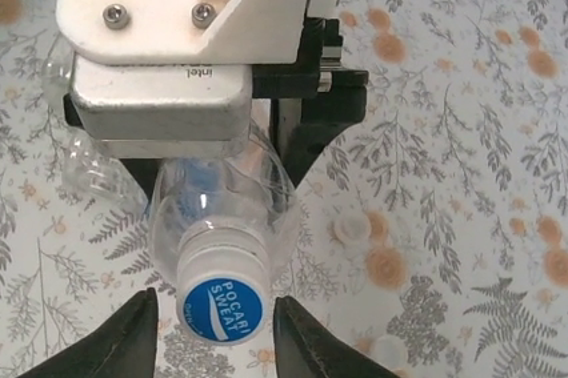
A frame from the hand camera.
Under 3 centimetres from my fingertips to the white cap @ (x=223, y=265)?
Yes.
